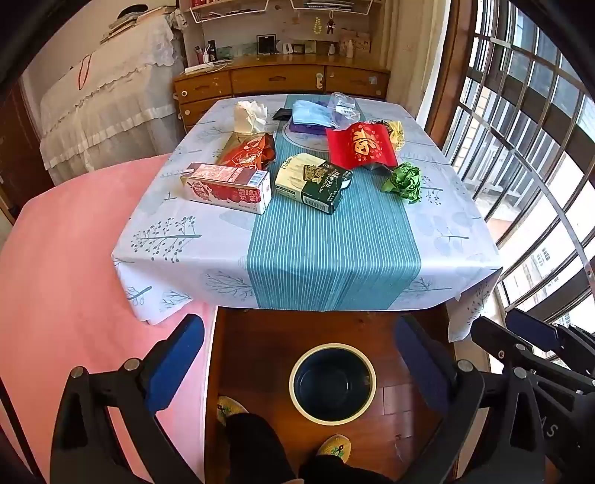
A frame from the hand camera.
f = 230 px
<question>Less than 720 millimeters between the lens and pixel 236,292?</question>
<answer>yes</answer>
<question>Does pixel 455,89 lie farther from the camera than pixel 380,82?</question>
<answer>no</answer>
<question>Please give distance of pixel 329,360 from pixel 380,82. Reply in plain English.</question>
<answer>Estimated: 1303 millimeters.</answer>
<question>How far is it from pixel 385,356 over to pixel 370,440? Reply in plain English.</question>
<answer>I get 350 millimeters.</answer>
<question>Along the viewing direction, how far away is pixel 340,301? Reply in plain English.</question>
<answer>The depth is 346 millimeters.</answer>
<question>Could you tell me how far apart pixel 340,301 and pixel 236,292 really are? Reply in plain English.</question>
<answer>Around 160 millimeters, point to point.</answer>
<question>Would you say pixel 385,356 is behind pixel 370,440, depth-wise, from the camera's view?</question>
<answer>yes</answer>
